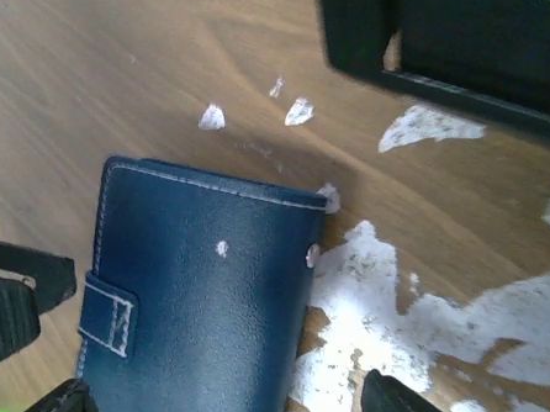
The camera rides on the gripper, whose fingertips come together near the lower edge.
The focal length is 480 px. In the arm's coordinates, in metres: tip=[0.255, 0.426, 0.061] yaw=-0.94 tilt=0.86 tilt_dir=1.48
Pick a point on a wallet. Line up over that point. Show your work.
Wallet: at (197, 283)
Where the gripper would land: (343, 368)
Gap right in the picture ≈ -0.032 m
Gap up in the picture ≈ 0.024 m
Picture right, in the arm's axes = (cos(yaw), sin(yaw)) = (cos(-0.94), sin(-0.94)) = (0.590, -0.808)
Picture up, in the arm's axes = (-sin(yaw), cos(yaw)) = (0.808, 0.590)
Move = gap right × picture right + gap up × picture up = -0.032 × (0.590, -0.808) + 0.024 × (0.808, 0.590) = (0.001, 0.040) m
Goal = tip + move = (0.255, 0.426) + (0.001, 0.040) = (0.256, 0.466) m
Length of the move = √(0.001² + 0.040²) = 0.040 m
Lined up before moving (within 0.02 m)? 0.040 ≥ 0.02, so no
